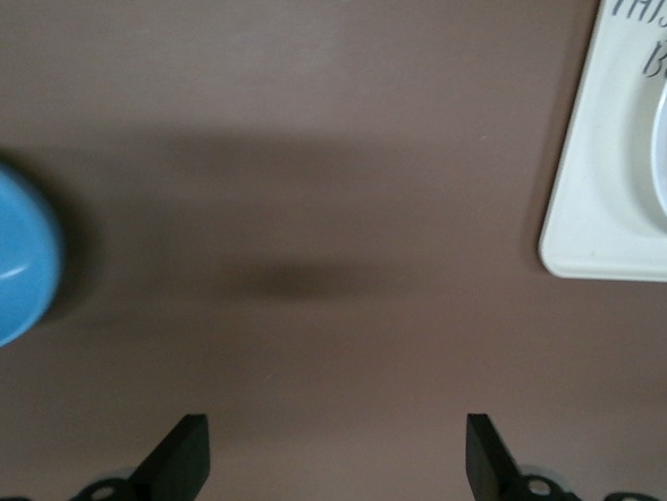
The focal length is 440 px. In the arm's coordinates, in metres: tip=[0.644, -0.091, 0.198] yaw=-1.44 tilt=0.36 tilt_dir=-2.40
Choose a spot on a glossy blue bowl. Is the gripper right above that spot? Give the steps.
Glossy blue bowl: at (31, 241)
Going straight down, the gripper lands at: (299, 244)
Gap right in the picture ≈ -0.177 m
Gap up in the picture ≈ 0.025 m
Picture right, in the arm's axes = (cos(yaw), sin(yaw)) = (cos(-1.44), sin(-1.44)) = (0.130, -0.991)
Picture up, in the arm's axes = (-sin(yaw), cos(yaw)) = (0.991, 0.130)
Move = gap right × picture right + gap up × picture up = -0.177 × (0.130, -0.991) + 0.025 × (0.991, 0.130) = (0.002, 0.179) m
New position = tip + move = (0.644, -0.091) + (0.002, 0.179) = (0.646, 0.088) m
Length of the move = √(0.002² + 0.179²) = 0.179 m
Lined up (within 0.02 m)? 0.179 ≥ 0.02, so no
